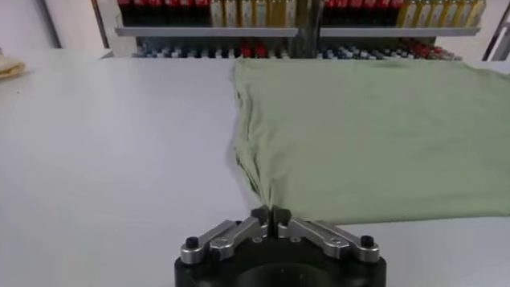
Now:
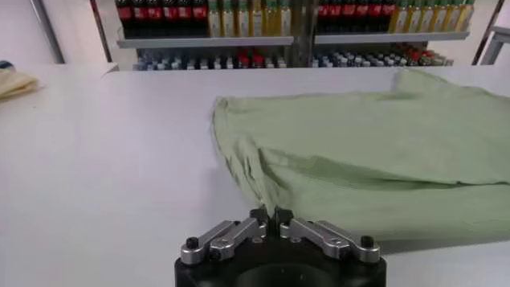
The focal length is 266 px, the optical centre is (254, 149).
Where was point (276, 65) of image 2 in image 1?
[279, 57]
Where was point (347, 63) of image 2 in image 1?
[352, 57]
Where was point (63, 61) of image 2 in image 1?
[60, 47]
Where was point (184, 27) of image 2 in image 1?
[185, 15]
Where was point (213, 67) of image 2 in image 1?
[214, 57]
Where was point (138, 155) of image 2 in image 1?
[129, 149]
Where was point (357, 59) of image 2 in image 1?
[362, 54]
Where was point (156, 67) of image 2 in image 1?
[155, 56]
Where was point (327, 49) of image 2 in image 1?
[332, 43]
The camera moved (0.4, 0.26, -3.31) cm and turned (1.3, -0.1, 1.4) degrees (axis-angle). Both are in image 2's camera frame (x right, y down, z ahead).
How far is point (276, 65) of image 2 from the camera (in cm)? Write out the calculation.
In image 1: (279, 57)
Lens distortion: small
Corrected for the turn = (279, 57) rotated by (-1.3, 0.1, -1.4) degrees = (277, 63)
Disparity in y = 63 − 65 = -2 px, too small to triangulate
Depth ≈ 151.9 cm
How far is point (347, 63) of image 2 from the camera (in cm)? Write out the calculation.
In image 1: (352, 57)
Lens distortion: small
Corrected for the turn = (352, 57) rotated by (-1.3, 0.1, -1.4) degrees = (350, 61)
Disparity in x = 350 − 347 = 3 px, too small to triangulate
Depth ≈ 147.9 cm
